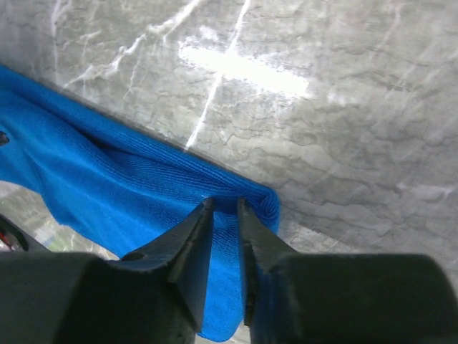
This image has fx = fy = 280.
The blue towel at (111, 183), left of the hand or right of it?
Left.

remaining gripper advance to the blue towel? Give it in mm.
33 mm.

